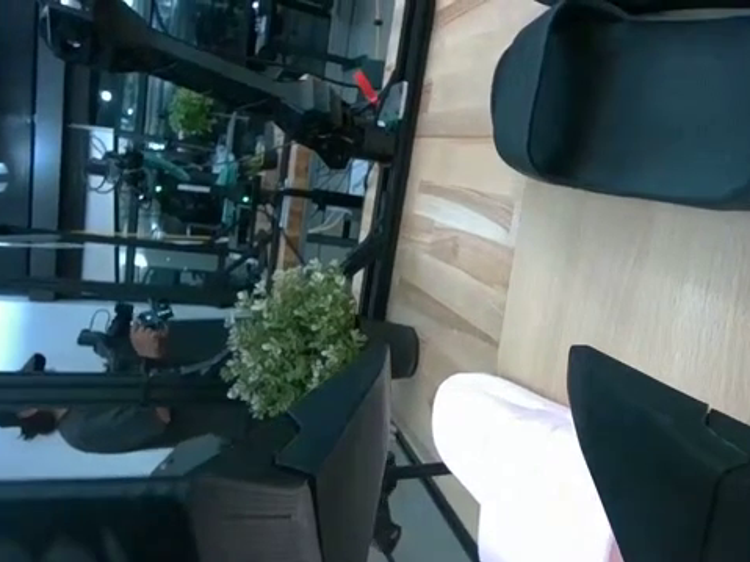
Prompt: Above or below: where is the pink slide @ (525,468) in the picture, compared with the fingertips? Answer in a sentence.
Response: In the picture, the pink slide @ (525,468) is below the fingertips.

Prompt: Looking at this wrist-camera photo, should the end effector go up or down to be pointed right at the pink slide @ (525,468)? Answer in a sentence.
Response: Shift down, then it points at the pink slide @ (525,468).

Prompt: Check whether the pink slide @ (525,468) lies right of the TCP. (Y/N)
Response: Y

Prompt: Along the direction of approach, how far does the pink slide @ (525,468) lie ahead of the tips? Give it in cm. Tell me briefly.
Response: Approximately 9.9cm.

